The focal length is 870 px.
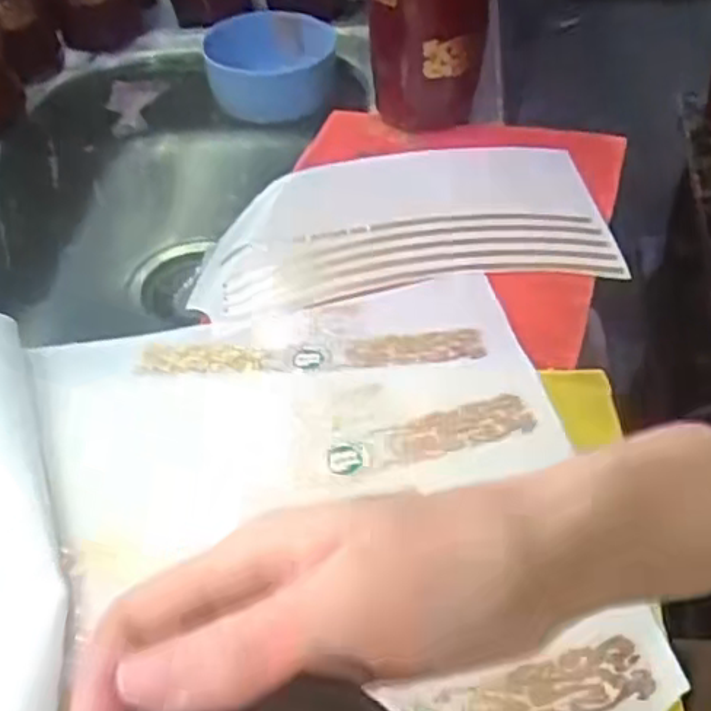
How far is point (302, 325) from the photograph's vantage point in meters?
0.499

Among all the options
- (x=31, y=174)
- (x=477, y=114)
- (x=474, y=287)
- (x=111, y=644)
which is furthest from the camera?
(x=31, y=174)

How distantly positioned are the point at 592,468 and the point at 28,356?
13.39 inches

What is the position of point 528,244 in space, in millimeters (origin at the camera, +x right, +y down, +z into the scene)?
(106, -68, 532)

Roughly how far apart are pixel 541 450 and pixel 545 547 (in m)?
0.198

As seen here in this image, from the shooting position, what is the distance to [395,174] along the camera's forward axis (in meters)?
0.617

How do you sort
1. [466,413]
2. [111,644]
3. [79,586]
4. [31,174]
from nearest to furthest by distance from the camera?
1. [111,644]
2. [79,586]
3. [466,413]
4. [31,174]

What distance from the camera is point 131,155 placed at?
2.534 feet

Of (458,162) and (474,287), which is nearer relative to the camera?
(474,287)

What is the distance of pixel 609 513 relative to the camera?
0.240 m

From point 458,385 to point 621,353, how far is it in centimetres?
66.4

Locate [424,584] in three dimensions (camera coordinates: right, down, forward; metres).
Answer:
(0.017, 0.056, 0.213)

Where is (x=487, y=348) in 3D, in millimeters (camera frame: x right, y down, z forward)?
(72, -4, 474)

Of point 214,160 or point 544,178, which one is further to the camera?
point 214,160

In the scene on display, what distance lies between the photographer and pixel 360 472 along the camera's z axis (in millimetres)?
414

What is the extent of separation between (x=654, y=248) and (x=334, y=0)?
61.1 cm

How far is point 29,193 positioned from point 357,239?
407 millimetres

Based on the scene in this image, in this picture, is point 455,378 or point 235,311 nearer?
point 455,378

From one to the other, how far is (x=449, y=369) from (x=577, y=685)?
0.179m

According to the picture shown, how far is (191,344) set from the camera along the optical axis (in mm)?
491

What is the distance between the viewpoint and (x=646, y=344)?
105.2cm

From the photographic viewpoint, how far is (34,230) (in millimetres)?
843

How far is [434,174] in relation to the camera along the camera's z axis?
0.619 m
